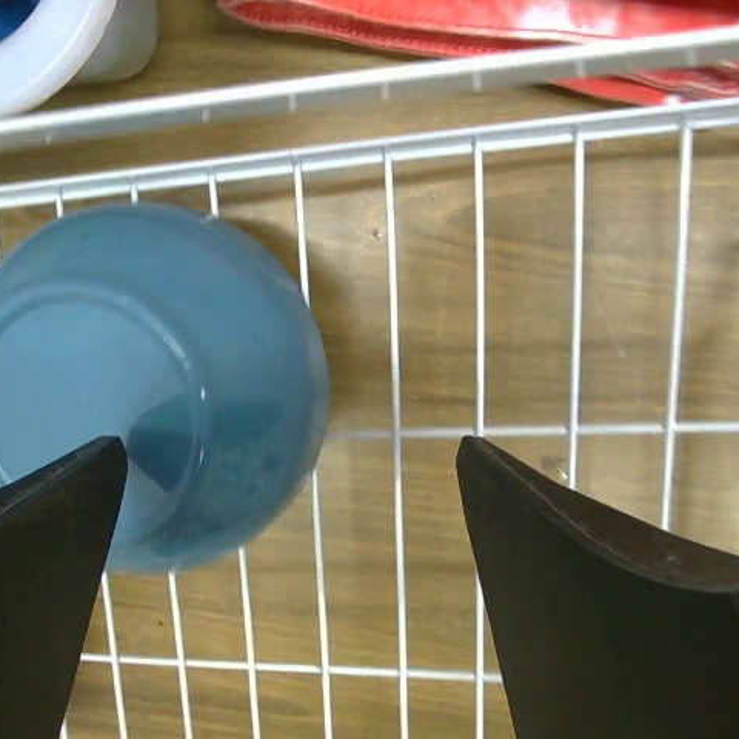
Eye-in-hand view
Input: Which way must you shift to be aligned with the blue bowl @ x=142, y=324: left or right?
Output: left
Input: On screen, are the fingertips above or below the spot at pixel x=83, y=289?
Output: below
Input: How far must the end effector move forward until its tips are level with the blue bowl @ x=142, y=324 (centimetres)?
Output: 2.2cm
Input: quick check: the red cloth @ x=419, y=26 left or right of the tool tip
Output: right
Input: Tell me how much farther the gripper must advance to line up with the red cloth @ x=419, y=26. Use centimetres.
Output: 11.9cm
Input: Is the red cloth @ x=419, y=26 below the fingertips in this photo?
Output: no
